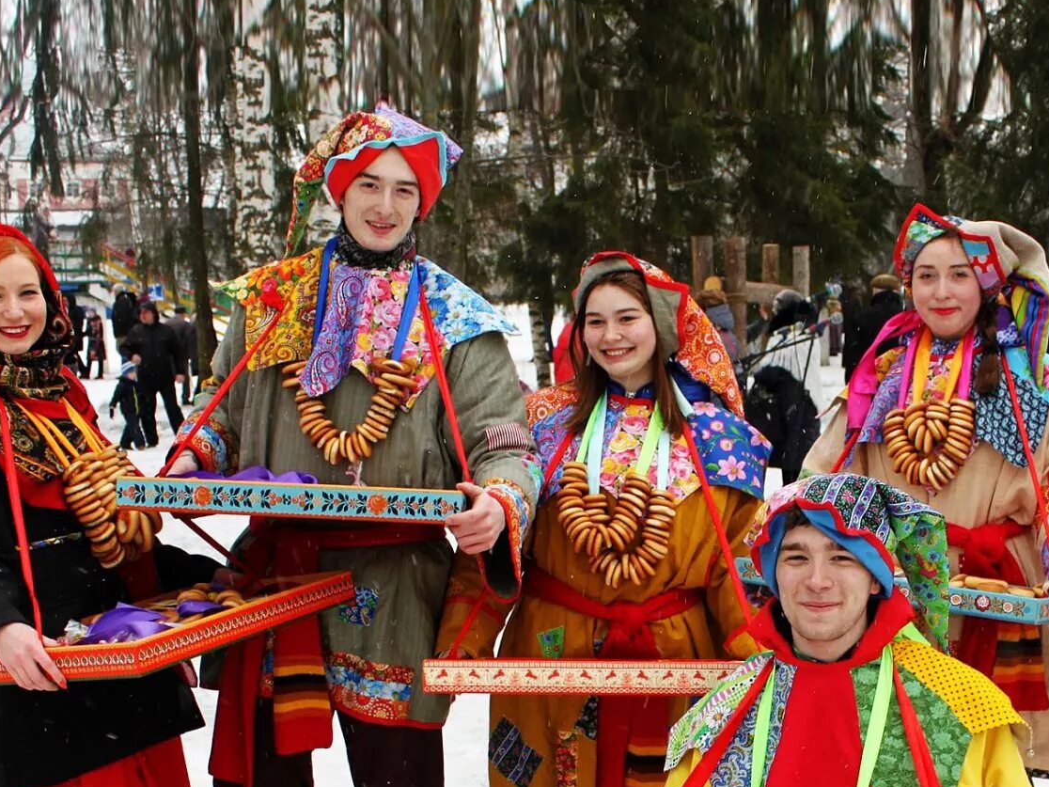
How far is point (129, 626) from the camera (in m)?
3.043
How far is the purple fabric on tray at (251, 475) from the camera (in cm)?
315.8
